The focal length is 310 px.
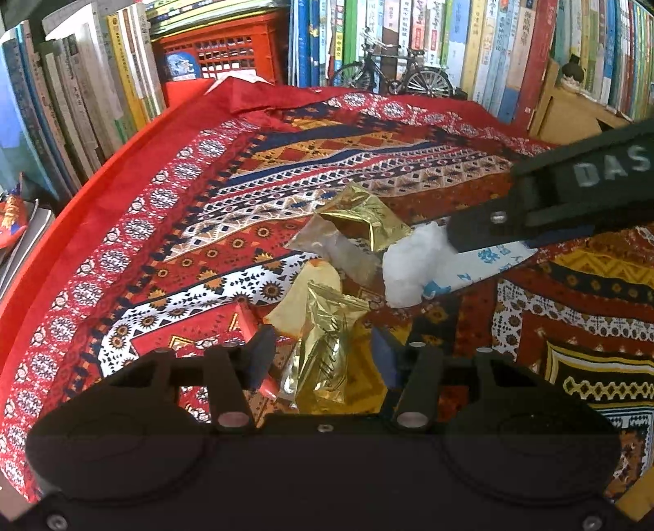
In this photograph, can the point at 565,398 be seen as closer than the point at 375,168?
Yes

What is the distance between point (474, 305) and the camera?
7.65 inches

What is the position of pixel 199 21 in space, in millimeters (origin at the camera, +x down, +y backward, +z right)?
(-343, -314, -181)

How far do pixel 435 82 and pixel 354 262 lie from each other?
321 mm

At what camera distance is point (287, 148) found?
318mm

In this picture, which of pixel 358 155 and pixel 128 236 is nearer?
pixel 128 236

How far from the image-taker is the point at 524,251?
0.723 ft

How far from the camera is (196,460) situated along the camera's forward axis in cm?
4.4

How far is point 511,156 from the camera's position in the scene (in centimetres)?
31.2

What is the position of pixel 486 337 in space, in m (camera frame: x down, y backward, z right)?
(0.054, -0.181, 0.109)

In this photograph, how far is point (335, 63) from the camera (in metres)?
0.367

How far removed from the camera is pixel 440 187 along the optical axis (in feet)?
0.903

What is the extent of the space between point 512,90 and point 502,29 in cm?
9.3

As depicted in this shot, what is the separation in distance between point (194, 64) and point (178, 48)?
44 millimetres

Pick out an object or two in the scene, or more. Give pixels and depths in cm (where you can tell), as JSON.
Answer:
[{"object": "crumpled white tissue", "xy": [408, 266], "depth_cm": 19.2}, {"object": "red crate", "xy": [220, 49], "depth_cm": 35.7}, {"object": "clear wrapper", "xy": [327, 244]}, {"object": "thin red wrapper", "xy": [248, 321], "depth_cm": 19.2}, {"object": "white paper bag", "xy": [486, 261], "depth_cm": 21.7}, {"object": "model bicycle", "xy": [388, 77], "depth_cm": 37.0}]

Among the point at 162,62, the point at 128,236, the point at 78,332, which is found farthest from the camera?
the point at 162,62

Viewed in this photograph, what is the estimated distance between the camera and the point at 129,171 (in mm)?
272

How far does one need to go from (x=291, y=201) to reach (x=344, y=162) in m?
0.076
